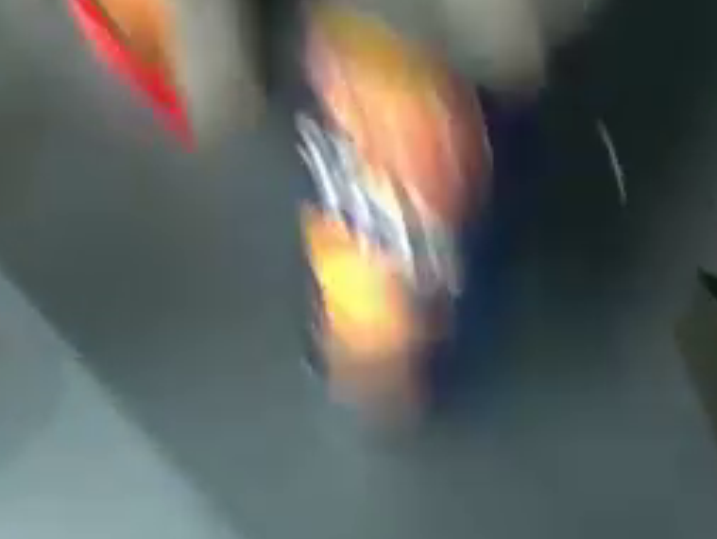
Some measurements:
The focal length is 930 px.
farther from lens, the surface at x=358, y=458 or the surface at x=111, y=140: surface at x=111, y=140
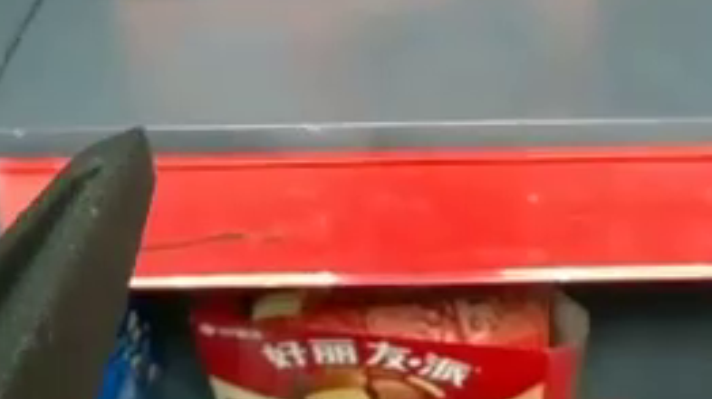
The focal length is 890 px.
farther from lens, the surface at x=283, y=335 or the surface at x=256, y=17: surface at x=283, y=335
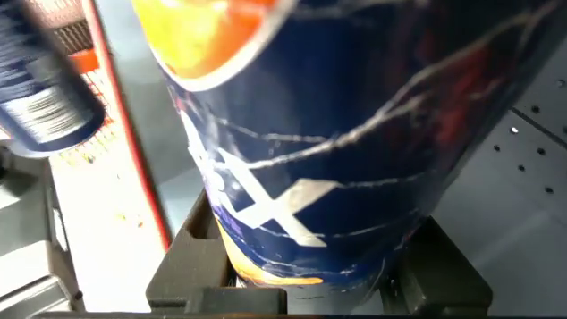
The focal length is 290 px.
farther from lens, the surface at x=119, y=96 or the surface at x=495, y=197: surface at x=119, y=96
